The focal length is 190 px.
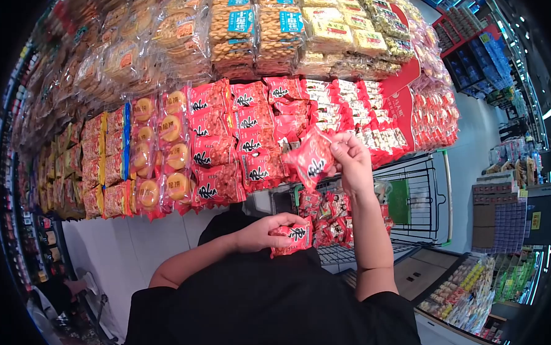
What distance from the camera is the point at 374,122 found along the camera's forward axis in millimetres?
493

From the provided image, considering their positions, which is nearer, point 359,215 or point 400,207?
point 359,215

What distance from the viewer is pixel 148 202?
314mm

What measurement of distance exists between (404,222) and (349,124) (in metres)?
0.811

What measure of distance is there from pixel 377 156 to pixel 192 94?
0.515m

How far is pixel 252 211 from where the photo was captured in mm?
1419

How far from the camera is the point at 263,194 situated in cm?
147.2

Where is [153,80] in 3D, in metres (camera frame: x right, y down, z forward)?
(-0.257, -0.190, 0.301)

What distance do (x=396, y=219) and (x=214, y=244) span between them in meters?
1.041

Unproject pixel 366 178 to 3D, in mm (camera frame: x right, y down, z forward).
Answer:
(161, 10, 306)

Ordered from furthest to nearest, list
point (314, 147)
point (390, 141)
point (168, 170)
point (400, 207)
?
point (400, 207) → point (390, 141) → point (168, 170) → point (314, 147)

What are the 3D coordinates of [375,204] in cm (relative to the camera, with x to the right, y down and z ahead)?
(18.5, 6.1, 31.4)

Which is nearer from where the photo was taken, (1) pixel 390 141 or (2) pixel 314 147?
(2) pixel 314 147

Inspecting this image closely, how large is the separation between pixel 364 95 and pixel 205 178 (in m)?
0.508

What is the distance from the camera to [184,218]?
1.320m

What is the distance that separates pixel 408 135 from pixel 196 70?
60.2 cm

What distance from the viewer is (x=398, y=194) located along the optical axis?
926mm

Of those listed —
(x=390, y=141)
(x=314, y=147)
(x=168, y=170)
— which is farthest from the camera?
(x=390, y=141)

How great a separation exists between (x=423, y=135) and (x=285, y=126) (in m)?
0.516

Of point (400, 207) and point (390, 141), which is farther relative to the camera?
point (400, 207)

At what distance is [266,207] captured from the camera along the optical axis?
1.454 metres

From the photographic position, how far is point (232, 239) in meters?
0.339

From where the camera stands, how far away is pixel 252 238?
324 millimetres
